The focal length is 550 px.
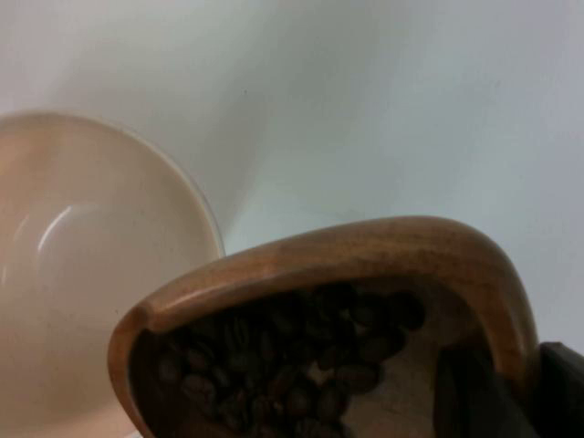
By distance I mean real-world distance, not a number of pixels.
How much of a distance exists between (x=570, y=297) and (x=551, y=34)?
8.3cm

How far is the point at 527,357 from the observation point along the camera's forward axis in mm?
102

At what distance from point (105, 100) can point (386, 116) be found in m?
0.10

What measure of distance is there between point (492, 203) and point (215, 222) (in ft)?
0.30

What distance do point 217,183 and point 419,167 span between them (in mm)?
69

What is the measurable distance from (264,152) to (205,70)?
0.04 m

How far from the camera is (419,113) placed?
0.602ft

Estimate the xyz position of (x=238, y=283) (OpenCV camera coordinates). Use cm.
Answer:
(-1.0, 0.9, 10.6)

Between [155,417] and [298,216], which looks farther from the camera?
[298,216]

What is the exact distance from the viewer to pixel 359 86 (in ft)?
0.61

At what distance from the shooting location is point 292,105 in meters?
0.19

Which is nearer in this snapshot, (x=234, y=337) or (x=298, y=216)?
(x=234, y=337)

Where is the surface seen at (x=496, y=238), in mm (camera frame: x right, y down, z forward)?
(66, 1, 180)

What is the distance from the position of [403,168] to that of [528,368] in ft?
0.31

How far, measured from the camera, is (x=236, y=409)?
0.12 m

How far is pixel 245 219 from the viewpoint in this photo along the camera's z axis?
194 mm

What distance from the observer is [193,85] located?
198 mm

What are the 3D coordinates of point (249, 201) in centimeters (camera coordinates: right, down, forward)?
(-1.4, -1.2, 19.4)

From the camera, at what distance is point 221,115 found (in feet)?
0.64

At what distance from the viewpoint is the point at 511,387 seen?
104mm
